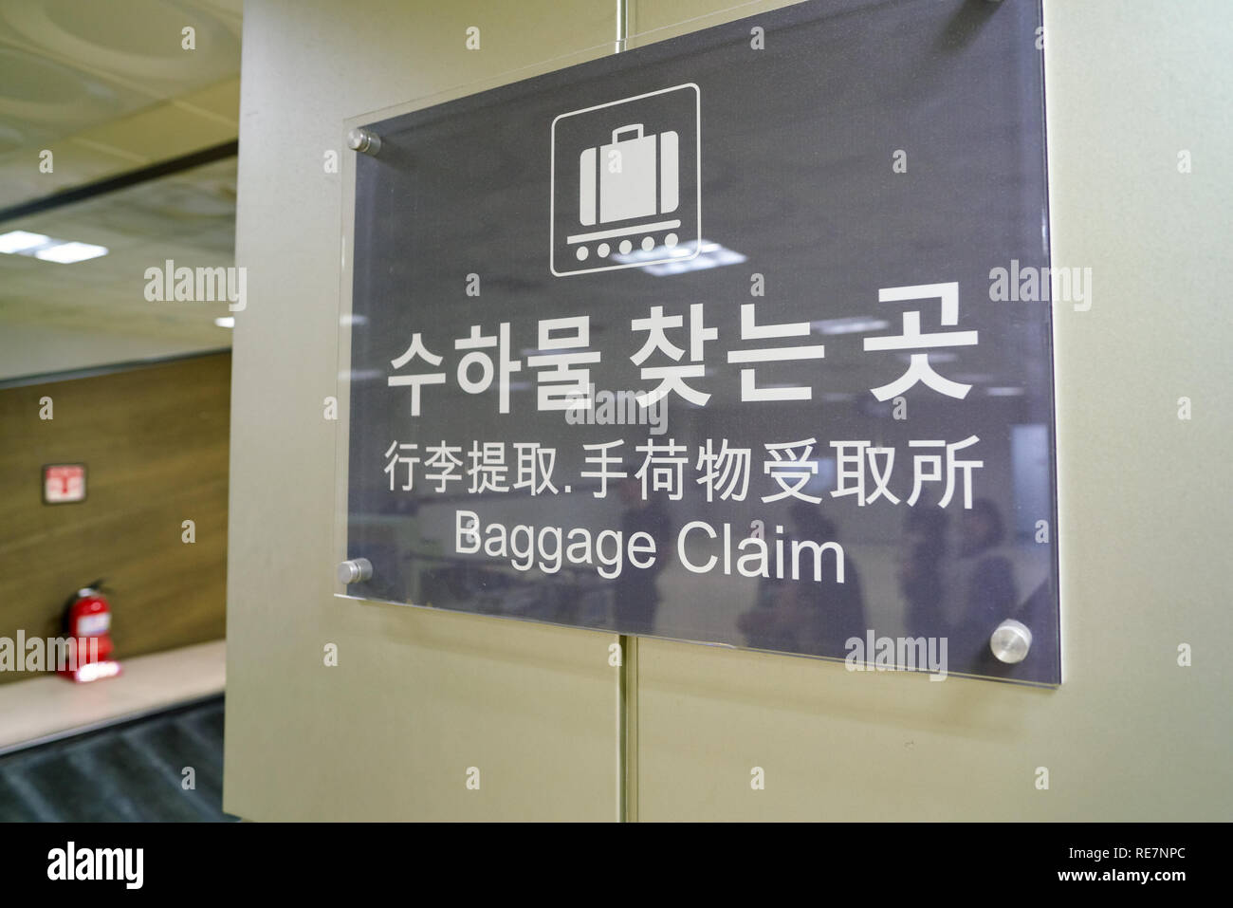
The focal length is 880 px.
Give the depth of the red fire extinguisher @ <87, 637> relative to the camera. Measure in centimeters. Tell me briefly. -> 431.5 centimetres or so.
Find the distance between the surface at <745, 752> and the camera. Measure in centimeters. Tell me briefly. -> About 106.6 centimetres from the camera.
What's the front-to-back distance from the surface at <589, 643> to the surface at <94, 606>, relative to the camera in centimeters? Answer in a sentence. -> The surface at <94, 606> is 321.3 centimetres farther back.
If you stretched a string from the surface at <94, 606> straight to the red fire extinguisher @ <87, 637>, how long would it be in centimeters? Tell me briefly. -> About 15.1 centimetres apart.
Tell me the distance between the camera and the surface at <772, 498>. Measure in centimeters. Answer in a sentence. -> It's roughly 102.1 centimetres from the lens.
